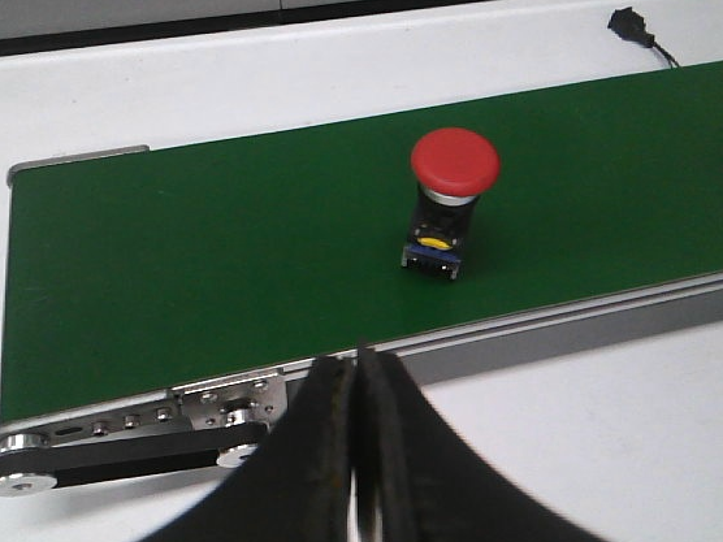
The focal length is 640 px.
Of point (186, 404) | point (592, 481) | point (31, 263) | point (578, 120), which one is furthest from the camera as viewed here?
point (578, 120)

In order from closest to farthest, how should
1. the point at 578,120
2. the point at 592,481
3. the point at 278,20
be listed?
the point at 592,481 → the point at 578,120 → the point at 278,20

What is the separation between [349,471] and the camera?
0.092 m

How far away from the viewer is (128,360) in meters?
0.302

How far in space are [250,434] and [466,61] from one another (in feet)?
1.170

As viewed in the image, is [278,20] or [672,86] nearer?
[672,86]

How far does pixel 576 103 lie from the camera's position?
0.404 meters

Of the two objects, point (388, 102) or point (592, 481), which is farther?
point (388, 102)

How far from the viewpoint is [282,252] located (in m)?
0.338

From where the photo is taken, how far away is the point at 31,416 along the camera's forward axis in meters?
0.286

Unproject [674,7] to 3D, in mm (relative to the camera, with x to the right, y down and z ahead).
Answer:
(278, -235, 568)

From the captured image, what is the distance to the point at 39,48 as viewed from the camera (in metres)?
0.512

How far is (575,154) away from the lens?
0.382 metres

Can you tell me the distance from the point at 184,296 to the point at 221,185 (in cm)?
7.3

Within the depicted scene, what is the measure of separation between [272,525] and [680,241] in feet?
1.121

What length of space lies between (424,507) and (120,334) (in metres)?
0.269

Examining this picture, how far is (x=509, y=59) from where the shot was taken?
1.724 ft

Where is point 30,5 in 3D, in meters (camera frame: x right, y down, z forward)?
(-0.254, -0.204, 0.484)

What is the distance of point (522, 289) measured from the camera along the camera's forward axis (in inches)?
13.06

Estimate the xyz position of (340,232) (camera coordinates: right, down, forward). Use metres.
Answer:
(-0.012, -0.021, 0.346)

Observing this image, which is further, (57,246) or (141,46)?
(141,46)

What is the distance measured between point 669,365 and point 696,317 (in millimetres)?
42

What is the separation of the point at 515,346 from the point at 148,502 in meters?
0.225
